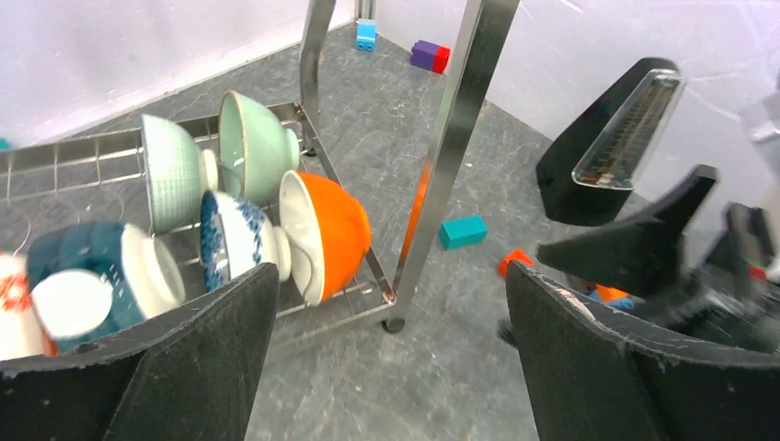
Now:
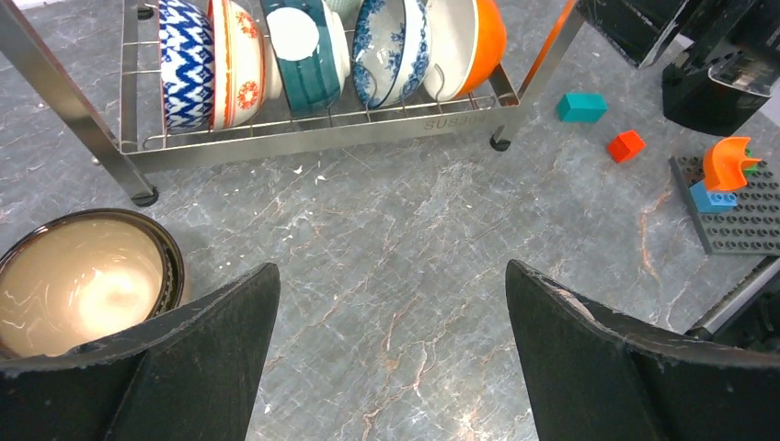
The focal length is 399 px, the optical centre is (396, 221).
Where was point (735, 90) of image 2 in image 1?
[600, 188]
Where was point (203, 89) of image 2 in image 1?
out of view
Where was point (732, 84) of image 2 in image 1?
[596, 184]
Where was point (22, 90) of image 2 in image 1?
out of view
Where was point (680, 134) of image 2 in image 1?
[566, 234]
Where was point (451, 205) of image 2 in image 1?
[337, 393]
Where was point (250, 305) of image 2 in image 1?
on the gripper
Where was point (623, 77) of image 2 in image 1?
[499, 184]
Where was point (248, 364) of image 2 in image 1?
on the gripper
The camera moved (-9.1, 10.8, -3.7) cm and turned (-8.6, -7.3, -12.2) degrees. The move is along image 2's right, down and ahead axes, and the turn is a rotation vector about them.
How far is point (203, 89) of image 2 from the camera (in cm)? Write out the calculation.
In image 1: out of view, so can't triangulate
Depth ≈ 32.0 cm
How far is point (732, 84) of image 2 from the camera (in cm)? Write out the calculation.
In image 1: (596, 184)
Lens distortion: small
Corrected for the turn = (596, 184) rotated by (8.6, 7.3, 12.2) degrees = (679, 171)
Shift in y = 171 - 84 = 87 px
Pixels from centre = 171 - 221 = -50 px
Depth = (focal length · move down - pixels from centre · move ahead) / shift = (399 · 10.8 - (-50) · (-3.7)) / 87 = (4309.2 - 185) / 87 = 4124.2 / 87 = 47.4 cm
